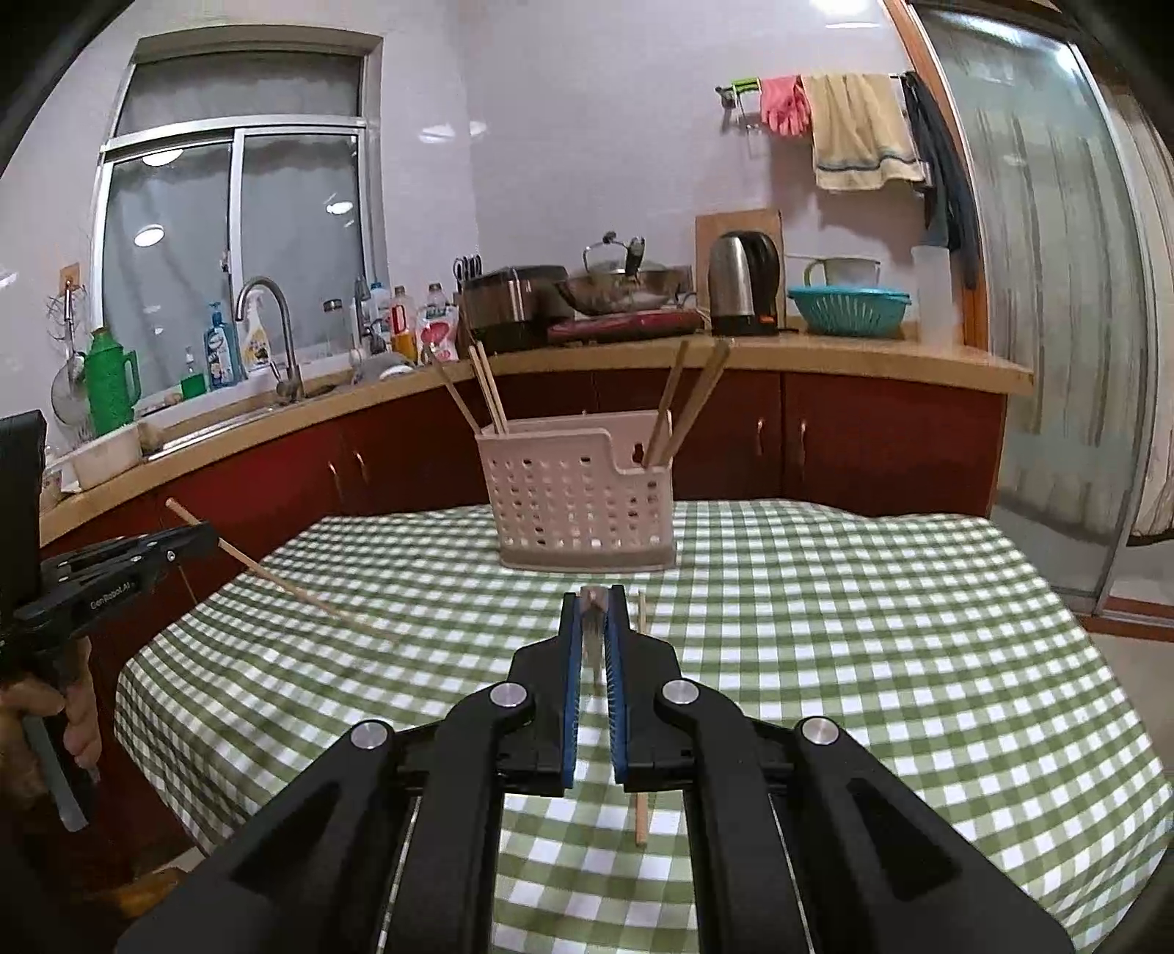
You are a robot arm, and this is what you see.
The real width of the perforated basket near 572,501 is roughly 0.18 m.
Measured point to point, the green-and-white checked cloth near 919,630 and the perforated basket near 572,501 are 0.33 m apart.
